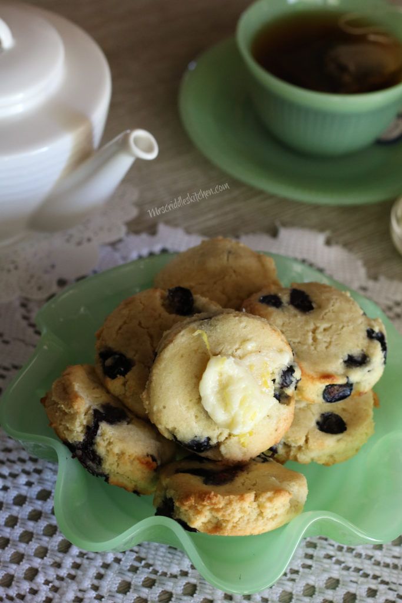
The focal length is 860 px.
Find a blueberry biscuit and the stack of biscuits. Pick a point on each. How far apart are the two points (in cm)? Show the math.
Blueberry biscuit: at (222, 385), depth ≈ 33.8 cm
Stack of biscuits: at (222, 388), depth ≈ 33.8 cm
Offset in the image plane ≈ 0.1 cm
Depth offset = 33.8 - 33.8 = 0.0 cm
Straight-line distance = sqrt(offset in the image plane^2 + depth offset^2) = sqrt(0.1^2 + 0.0^2) = 0.1 cm
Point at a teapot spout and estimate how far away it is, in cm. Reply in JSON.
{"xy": [93, 181], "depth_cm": 43.7}
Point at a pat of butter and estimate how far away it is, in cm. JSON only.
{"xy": [234, 394], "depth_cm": 33.6}
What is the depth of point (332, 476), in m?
0.39
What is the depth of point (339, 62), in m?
0.52
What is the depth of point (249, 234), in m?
0.52
